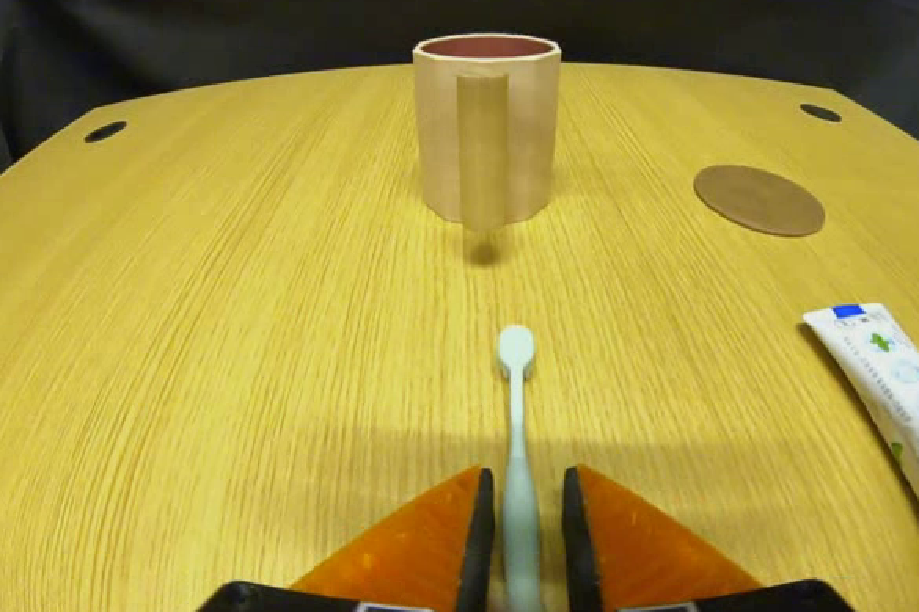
what is distance between the cup seen at [487, 74] and the toothpaste seen at [907, 396]
Give it in cm.
Answer: About 24.2 centimeters
What's the grasp width for the cup in cm?
Answer: About 6.8 centimeters
For this image, determine the depth of the round coaster. Give it in cm.
Answer: About 30.7 centimeters
